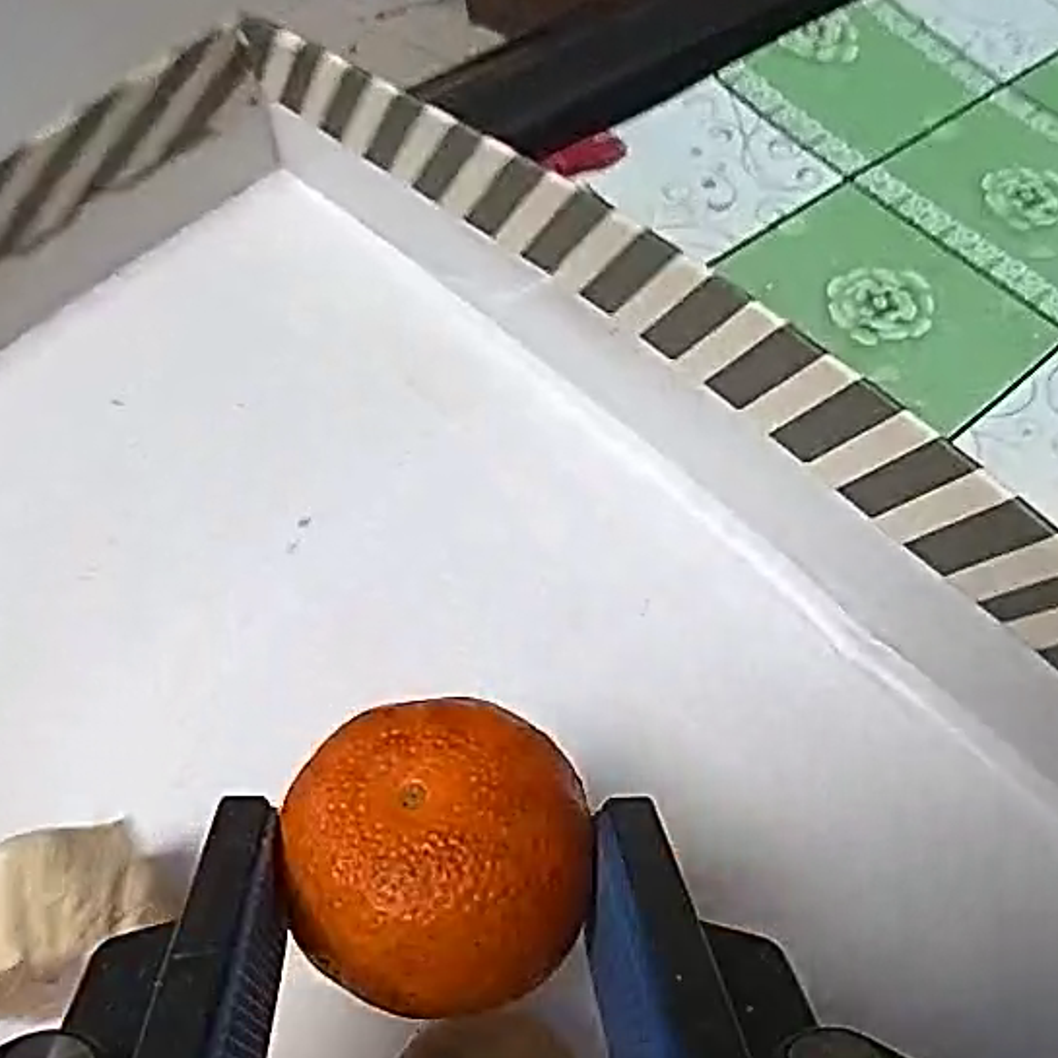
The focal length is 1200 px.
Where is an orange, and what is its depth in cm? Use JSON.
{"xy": [441, 849], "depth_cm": 10.7}
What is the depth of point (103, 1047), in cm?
8.3
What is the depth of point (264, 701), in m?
0.17
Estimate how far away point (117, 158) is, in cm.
20.2
